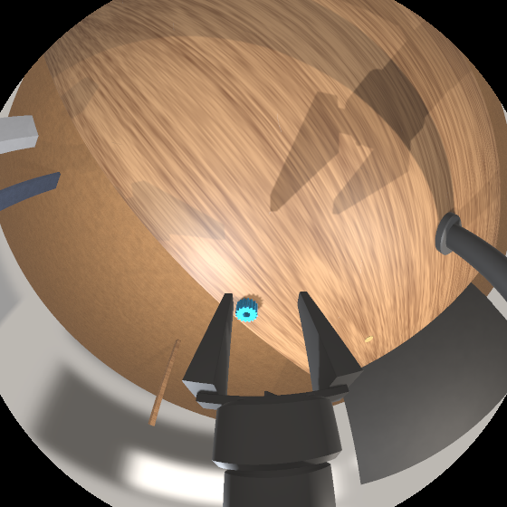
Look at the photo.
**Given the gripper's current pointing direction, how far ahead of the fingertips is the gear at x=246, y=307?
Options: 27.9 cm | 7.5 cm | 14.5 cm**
7.5 cm

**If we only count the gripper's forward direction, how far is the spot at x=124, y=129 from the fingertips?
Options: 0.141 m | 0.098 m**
0.098 m

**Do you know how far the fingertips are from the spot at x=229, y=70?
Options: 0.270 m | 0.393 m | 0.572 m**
0.270 m

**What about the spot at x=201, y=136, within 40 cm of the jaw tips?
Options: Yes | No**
Yes

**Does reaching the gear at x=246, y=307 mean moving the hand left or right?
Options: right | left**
left

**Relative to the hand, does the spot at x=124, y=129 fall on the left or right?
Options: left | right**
left

